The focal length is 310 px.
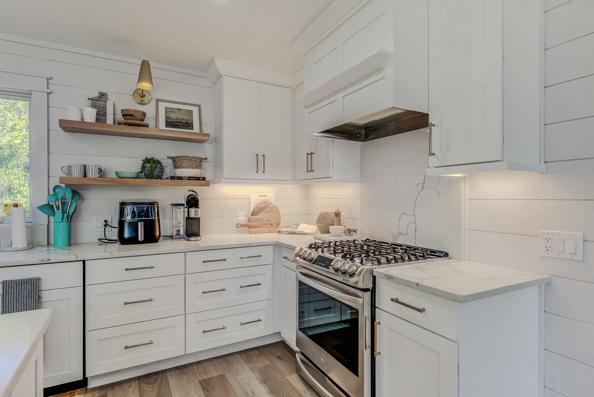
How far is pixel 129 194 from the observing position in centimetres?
265

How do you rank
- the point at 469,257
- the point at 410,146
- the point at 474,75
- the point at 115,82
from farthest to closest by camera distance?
the point at 115,82 → the point at 410,146 → the point at 469,257 → the point at 474,75

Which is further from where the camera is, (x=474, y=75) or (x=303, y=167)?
(x=303, y=167)

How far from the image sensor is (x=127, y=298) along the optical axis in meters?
2.11

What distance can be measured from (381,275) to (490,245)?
2.13 ft

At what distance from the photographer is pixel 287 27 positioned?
2182mm

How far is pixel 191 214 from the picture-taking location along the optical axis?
258 centimetres

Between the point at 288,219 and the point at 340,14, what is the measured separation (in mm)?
2026

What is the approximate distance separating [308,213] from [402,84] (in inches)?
80.9

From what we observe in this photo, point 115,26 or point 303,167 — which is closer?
point 115,26

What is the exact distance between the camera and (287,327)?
249cm

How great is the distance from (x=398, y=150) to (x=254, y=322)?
1.77 metres

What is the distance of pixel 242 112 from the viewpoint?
281 cm

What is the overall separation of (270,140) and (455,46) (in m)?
1.79

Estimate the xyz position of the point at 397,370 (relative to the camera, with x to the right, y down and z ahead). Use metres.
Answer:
(0.47, 0.81, 1.44)

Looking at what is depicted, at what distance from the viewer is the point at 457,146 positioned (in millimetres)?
1489

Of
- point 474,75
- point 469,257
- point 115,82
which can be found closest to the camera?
point 474,75

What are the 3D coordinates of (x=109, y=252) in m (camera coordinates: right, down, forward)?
(-1.26, 0.36, 2.07)

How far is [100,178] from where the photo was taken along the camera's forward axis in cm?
236

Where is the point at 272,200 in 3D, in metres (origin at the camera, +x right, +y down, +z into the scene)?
(-0.26, 0.03, 3.26)

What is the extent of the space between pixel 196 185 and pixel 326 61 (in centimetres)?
146

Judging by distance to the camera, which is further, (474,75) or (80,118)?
(80,118)

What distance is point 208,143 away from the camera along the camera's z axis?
9.86 ft
